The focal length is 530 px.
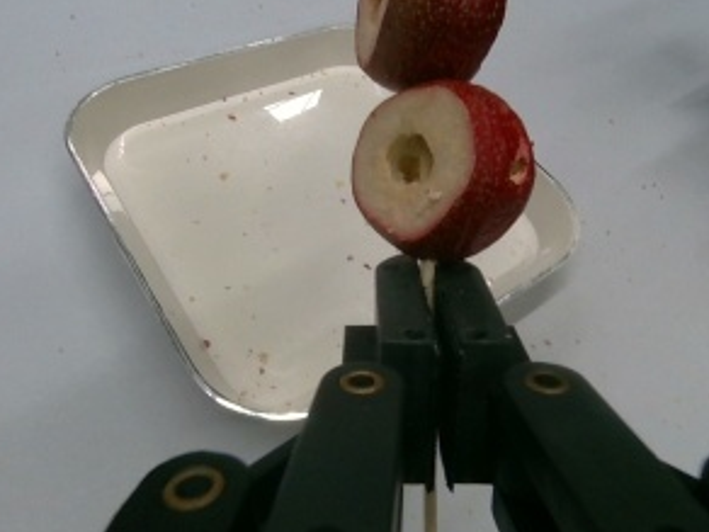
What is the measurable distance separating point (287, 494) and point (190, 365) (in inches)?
3.84

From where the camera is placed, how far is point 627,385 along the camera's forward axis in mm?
179

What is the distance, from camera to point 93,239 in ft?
0.60

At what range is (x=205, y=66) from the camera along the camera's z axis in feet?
0.71

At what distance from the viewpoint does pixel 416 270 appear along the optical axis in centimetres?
9.5

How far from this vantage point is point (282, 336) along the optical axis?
0.17m

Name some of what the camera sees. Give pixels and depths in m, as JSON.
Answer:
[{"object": "thin wooden skewer", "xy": [428, 278], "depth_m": 0.095}]

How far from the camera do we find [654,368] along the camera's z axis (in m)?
0.18

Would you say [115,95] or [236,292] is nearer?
[236,292]

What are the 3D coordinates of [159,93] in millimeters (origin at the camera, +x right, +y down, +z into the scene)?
(-77, -69, 211)

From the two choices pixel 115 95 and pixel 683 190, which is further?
pixel 683 190

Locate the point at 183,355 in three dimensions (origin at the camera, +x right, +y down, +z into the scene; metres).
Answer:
(-0.046, 0.024, 0.143)

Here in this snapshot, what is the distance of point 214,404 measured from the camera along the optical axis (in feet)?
0.51

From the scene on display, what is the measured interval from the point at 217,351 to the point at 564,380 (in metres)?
0.12

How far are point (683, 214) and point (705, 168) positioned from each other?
41 millimetres

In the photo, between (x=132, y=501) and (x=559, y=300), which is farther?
(x=559, y=300)

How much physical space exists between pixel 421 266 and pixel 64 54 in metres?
0.22

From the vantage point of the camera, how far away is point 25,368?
0.510ft
